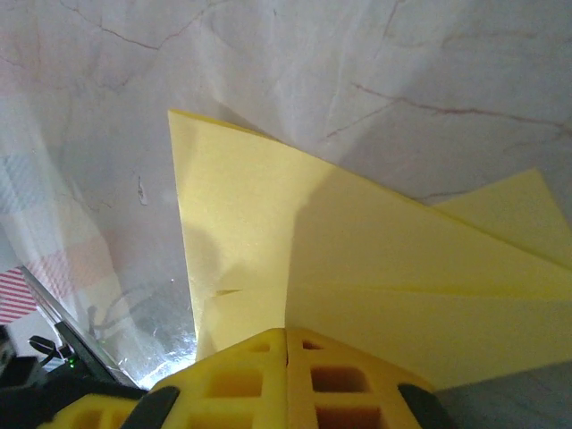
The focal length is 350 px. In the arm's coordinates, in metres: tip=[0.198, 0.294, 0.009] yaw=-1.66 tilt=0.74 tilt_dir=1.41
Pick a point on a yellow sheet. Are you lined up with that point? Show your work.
Yellow sheet: at (269, 232)
Where the gripper would land if lowered vertically: (291, 344)
Error right in the picture ≈ -0.004 m
Error up in the picture ≈ 0.033 m
Picture right, in the arm's axes = (cos(yaw), sin(yaw)) = (cos(-1.66), sin(-1.66)) = (-0.089, -0.996)
Picture up, in the arm's axes = (-sin(yaw), cos(yaw)) = (0.996, -0.089)
Move = error right × picture right + error up × picture up = -0.004 × (-0.089, -0.996) + 0.033 × (0.996, -0.089) = (0.033, 0.001) m
New position = tip + move = (0.198, 0.294) + (0.033, 0.001) = (0.231, 0.295) m
Length of the move = √(0.033² + 0.001²) = 0.033 m
Lined up (within 0.02 m)? 0.033 ≥ 0.02, so no
